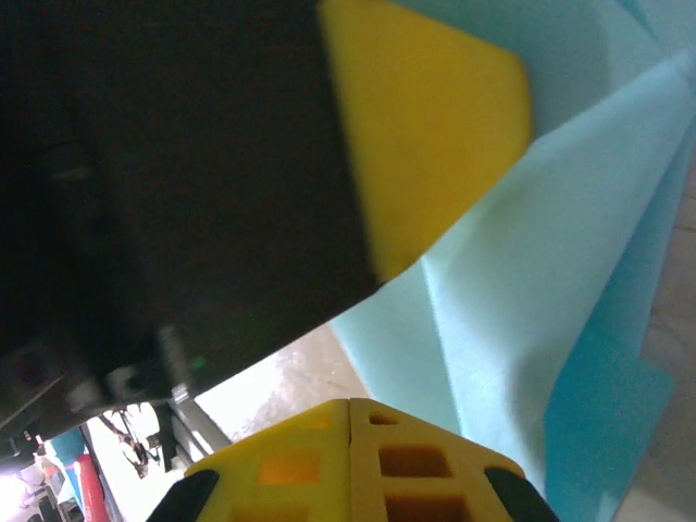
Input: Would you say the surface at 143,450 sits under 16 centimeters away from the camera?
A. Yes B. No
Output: B
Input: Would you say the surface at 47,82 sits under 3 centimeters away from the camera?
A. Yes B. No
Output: B
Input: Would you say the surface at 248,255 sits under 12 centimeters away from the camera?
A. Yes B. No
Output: A
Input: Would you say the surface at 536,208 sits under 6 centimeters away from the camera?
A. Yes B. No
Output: B
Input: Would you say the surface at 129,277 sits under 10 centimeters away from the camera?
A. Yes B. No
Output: A
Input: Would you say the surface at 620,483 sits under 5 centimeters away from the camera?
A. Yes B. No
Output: B
